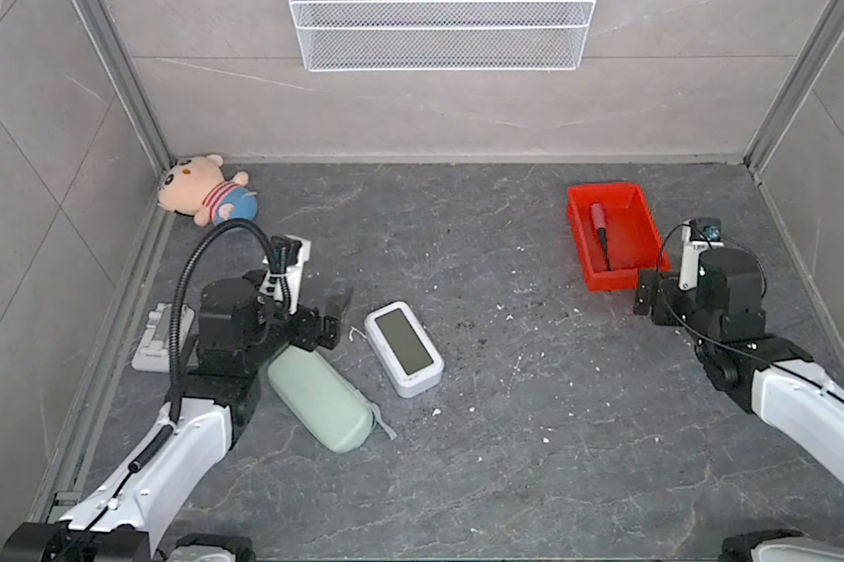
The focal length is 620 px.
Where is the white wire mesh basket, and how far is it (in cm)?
(343, 24), 90.2 cm
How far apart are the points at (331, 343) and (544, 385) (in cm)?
34.6
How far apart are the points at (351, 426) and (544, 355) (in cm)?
31.5
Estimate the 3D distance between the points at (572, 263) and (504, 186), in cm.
21.0
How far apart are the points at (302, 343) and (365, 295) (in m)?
0.26
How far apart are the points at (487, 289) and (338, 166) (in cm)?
40.1
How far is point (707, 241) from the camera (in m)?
0.76
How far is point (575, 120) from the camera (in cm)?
119.8
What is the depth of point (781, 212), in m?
1.22
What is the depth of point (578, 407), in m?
0.92
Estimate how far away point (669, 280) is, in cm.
79.6
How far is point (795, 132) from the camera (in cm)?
118.4
